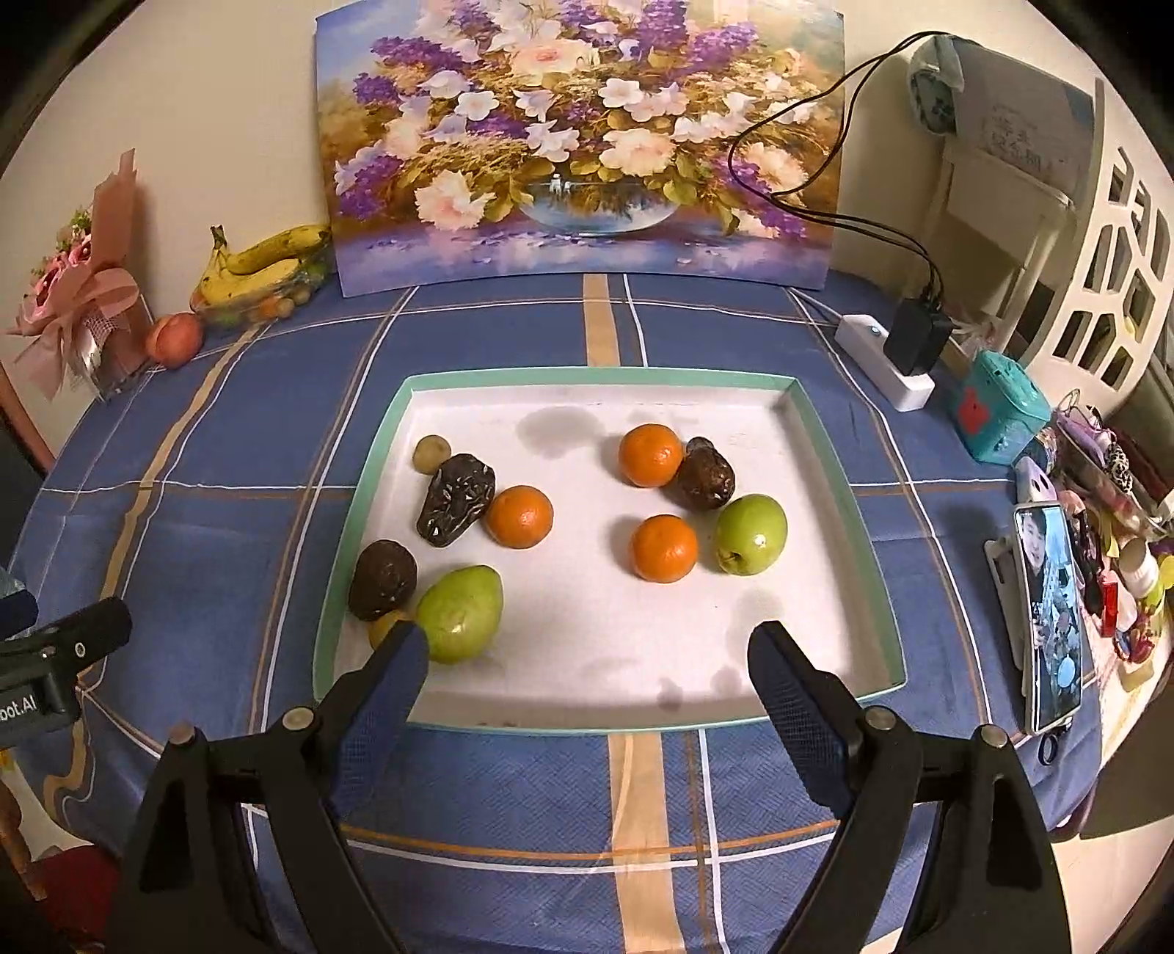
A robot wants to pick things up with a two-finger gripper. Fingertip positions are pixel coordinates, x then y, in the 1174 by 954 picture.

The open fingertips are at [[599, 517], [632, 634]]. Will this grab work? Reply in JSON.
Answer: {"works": false, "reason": "slips"}

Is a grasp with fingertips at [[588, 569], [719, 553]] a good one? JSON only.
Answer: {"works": false, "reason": "blocked"}

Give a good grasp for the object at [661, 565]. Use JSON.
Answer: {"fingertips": [[643, 507], [688, 618]]}

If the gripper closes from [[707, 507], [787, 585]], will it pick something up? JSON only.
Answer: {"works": true}

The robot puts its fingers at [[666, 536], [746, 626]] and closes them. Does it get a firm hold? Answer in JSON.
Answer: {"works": false, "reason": "slips"}

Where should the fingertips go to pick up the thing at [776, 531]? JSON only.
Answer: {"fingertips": [[696, 521], [788, 575]]}

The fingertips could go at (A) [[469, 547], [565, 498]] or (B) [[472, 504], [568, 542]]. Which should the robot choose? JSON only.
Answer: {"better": "A", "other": "blocked"}

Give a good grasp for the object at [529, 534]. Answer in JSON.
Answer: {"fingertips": [[472, 540], [573, 519]]}

